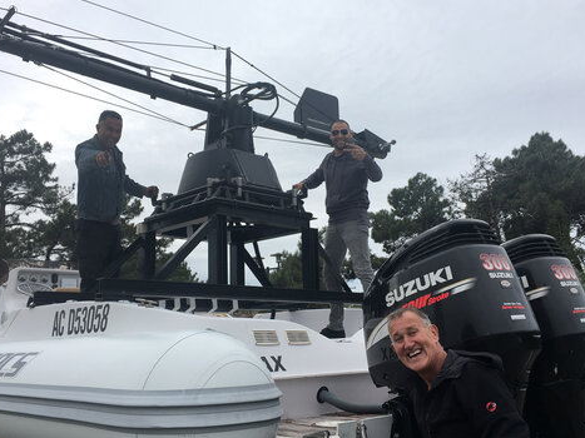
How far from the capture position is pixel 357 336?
4.26 m

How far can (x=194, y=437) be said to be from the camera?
2467 millimetres

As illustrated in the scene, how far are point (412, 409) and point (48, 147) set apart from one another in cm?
3750

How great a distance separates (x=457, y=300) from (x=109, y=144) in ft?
11.7

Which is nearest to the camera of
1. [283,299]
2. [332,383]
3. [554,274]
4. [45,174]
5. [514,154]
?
[554,274]

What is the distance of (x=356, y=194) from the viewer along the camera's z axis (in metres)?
5.26

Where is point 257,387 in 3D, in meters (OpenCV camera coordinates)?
(-0.15, 0.72, 2.70)

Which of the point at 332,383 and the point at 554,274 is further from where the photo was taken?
the point at 332,383

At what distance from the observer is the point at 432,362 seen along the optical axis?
2344mm

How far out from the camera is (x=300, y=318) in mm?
5738

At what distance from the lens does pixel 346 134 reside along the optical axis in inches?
210

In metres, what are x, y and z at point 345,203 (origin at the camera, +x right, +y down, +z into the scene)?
(0.44, -0.13, 5.29)

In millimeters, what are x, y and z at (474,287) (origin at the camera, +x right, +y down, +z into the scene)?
(775, 291, 2661)

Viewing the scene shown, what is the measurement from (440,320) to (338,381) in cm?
124

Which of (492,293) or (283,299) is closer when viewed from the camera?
(492,293)

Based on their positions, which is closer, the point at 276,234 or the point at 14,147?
the point at 276,234

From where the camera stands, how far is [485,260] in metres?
2.73

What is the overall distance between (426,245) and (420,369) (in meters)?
0.74

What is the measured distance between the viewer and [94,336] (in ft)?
11.3

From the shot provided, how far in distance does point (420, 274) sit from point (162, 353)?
1.20 meters

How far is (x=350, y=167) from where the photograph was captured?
17.4 feet

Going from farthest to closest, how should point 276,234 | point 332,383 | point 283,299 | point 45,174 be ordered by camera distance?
1. point 45,174
2. point 276,234
3. point 283,299
4. point 332,383

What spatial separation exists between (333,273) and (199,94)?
2610 millimetres
